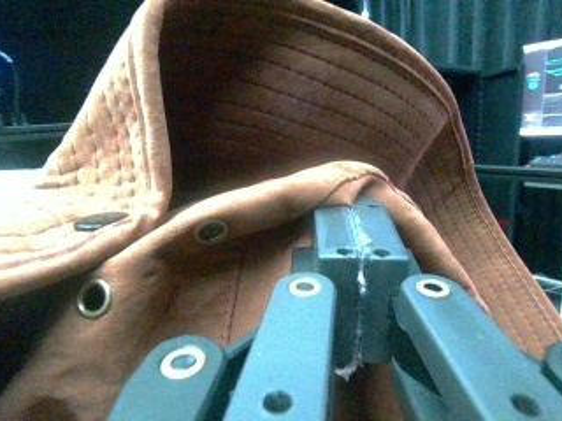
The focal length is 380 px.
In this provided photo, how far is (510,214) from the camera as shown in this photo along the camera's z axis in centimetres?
151.0

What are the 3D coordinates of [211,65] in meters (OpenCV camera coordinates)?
(-0.029, -0.062, 0.166)

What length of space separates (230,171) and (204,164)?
1.3 cm

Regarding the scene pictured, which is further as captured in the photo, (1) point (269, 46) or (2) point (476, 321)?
(1) point (269, 46)

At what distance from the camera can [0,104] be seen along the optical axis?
112.0 centimetres

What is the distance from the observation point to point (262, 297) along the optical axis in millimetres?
107

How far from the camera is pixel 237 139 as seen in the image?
181mm

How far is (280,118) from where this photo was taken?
6.90 inches

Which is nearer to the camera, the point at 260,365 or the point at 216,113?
the point at 260,365

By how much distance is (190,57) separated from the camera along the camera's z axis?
16.1cm

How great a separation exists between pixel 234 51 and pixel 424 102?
96mm

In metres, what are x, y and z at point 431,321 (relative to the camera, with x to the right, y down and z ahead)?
(0.025, 0.019, 0.062)

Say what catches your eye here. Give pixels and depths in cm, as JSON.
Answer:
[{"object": "brown cloth", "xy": [288, 97], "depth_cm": 17.1}]

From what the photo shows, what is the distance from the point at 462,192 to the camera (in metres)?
0.214

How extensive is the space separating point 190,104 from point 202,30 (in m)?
0.032

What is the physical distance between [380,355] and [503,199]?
5.699 ft

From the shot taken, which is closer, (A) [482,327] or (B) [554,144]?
(A) [482,327]

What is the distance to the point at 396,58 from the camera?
6.86 inches
